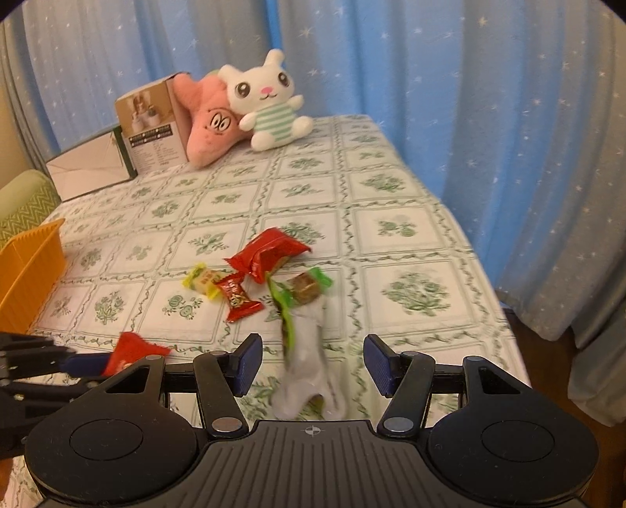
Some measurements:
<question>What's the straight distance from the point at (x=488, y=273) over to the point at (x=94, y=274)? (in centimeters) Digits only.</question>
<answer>109.9</answer>
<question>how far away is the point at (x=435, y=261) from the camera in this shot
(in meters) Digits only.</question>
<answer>0.246</answer>
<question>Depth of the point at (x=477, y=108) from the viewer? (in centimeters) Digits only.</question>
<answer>53.5</answer>
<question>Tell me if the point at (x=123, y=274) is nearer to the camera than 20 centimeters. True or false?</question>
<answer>false</answer>
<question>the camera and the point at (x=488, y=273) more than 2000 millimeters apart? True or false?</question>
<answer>false</answer>
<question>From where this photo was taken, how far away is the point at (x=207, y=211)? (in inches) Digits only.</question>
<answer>14.0</answer>
